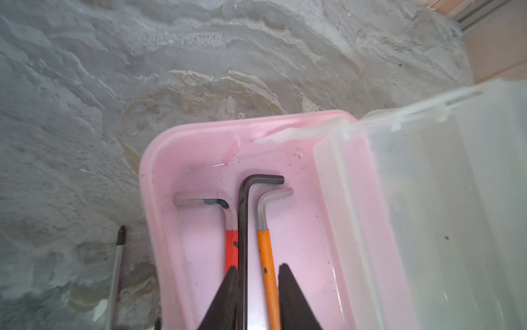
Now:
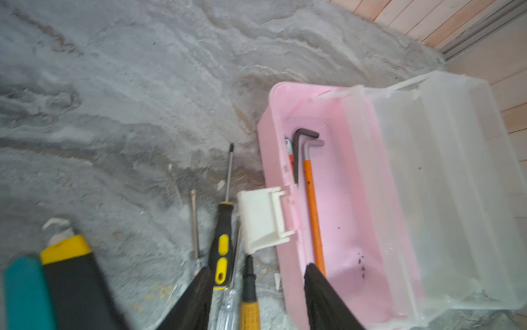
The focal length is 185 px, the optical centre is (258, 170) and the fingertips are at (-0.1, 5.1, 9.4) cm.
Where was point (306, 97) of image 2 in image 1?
[244, 138]
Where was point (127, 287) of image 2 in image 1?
out of view
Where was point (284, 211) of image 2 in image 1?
out of view
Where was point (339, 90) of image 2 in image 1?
[303, 128]
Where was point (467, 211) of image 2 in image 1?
out of view
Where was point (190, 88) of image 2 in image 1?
[32, 132]
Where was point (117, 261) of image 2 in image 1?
out of view
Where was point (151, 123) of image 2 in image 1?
out of view
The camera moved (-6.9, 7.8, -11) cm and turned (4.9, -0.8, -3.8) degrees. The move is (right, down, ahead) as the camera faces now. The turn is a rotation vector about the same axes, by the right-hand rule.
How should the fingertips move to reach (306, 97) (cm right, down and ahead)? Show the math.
In image 1: (244, 138)
Lens distortion: small
With the camera's turn undone = (244, 138) rotated by (-4.9, 0.8, 3.8) degrees = (248, 153)
Disparity in x = 248 - 306 = -58 px
Pixels from centre = 248 - 258 = -10 px
Depth = (focal length * move right - pixels from centre * move ahead) / disparity = (185 * (-6.9) - (-10) * (-11)) / (-58) = (-1276.5 - 110) / (-58) = -1386.5 / (-58) = 23.9 cm
Right of the camera ~ 6.3 cm
Down from the camera ~ -8.9 cm
Offset = (right, down, depth) - fingertips = (6.3, -8.9, 23.9) - (-0.1, 5.1, 9.4) = (6.4, -14.0, 14.5) cm
If I closed now, would that point be between the fingertips? no
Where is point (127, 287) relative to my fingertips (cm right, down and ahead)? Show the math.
In image 1: out of view, so can't triangulate
Depth by eye ~ 18.2 cm
Right of the camera ~ -12.9 cm
Down from the camera ~ 10.8 cm
Offset = (right, down, depth) - fingertips = (-12.9, 10.8, 18.2) - (-0.1, 5.1, 9.4) = (-12.8, 5.7, 8.8) cm
If I closed now, would that point be between the fingertips? no
